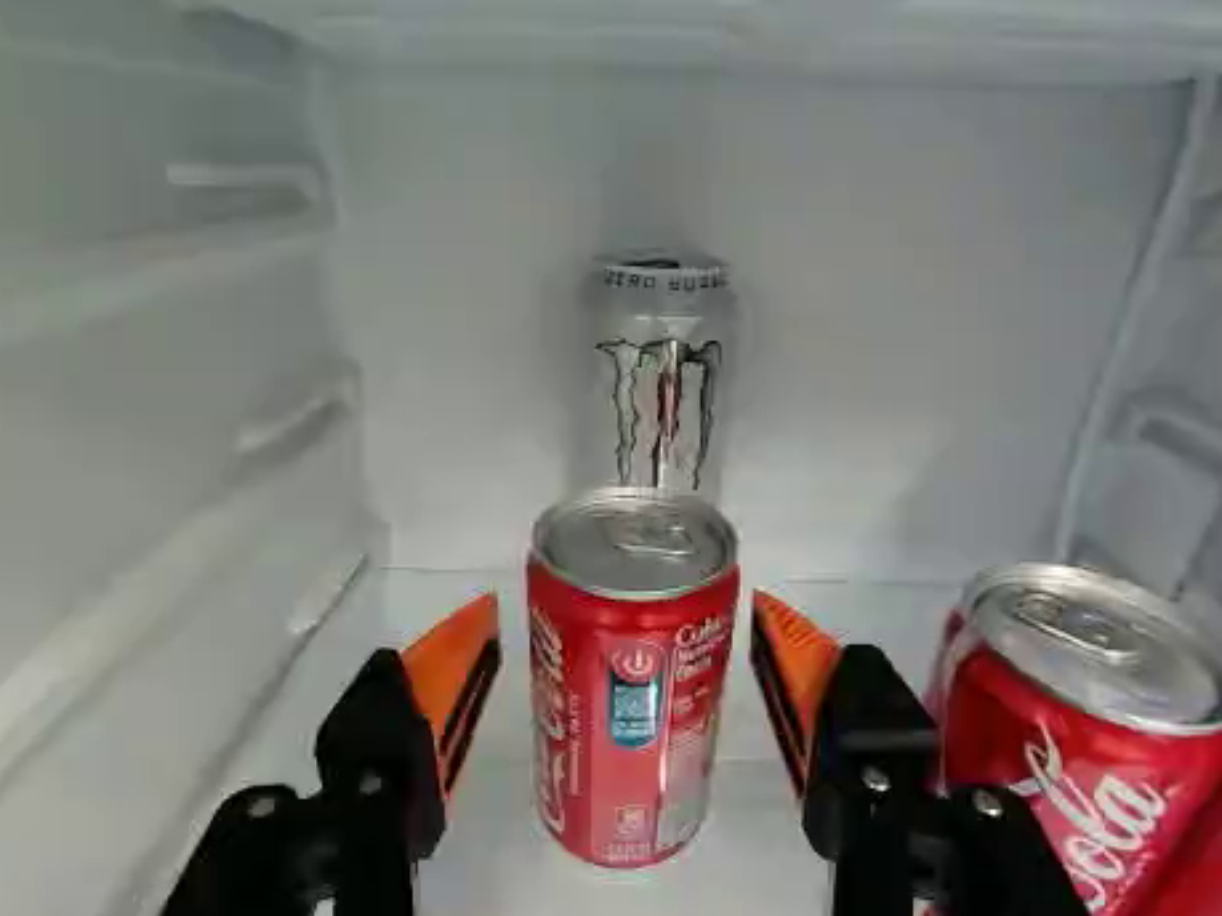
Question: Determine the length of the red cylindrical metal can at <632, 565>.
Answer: 11.0 centimetres.

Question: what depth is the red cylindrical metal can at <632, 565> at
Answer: Its depth is about 15.6 centimetres.

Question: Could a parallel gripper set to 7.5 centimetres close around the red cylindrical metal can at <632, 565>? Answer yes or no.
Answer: yes

